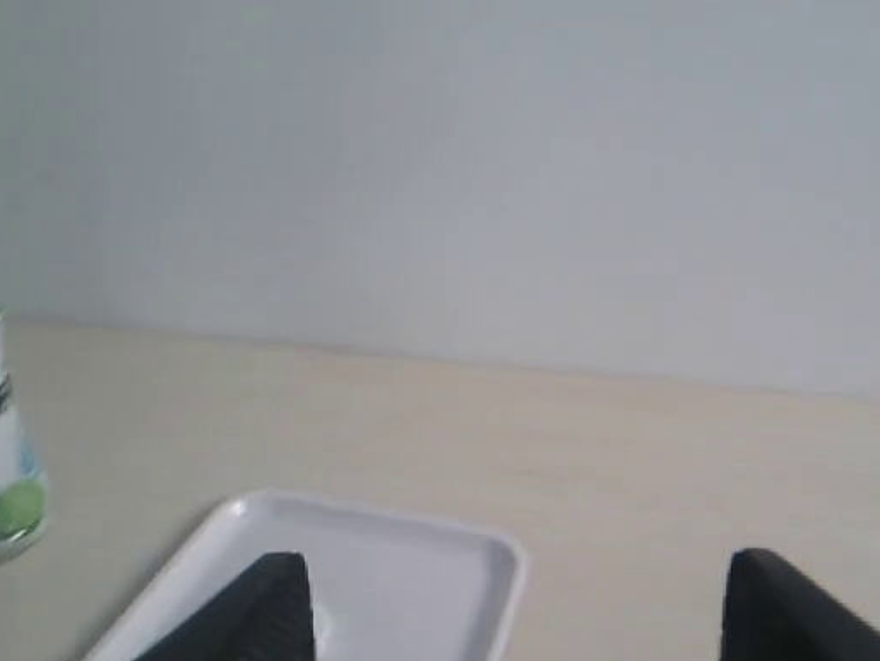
the white tray seen at x=430, y=601 side relative to gripper (left/right):
left
fingertips to the white tray seen at x=430, y=601 along approach axis:
12 in
